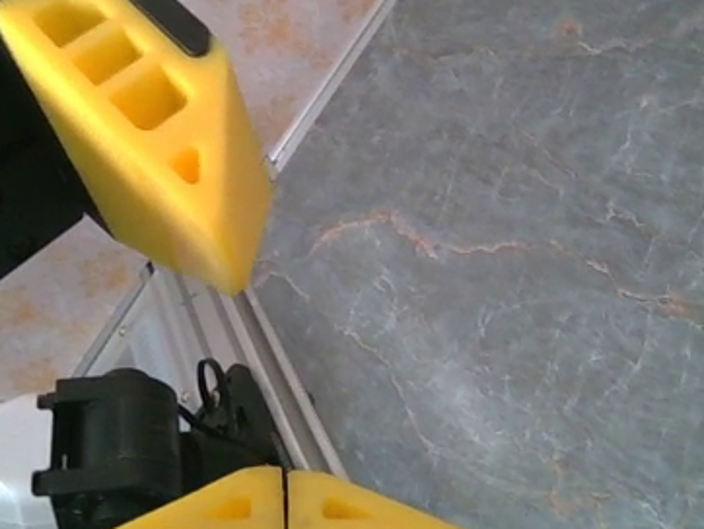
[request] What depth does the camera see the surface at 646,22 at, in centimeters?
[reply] Looks like 39.7 cm.
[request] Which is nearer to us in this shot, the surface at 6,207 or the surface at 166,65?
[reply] The surface at 166,65 is closer.
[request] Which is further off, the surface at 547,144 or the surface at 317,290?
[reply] The more distant is the surface at 317,290.
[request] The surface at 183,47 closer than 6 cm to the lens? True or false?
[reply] False
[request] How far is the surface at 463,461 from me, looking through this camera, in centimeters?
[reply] The depth is 39.3 cm.
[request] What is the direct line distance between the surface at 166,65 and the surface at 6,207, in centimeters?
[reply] Straight line: 5.9 cm.
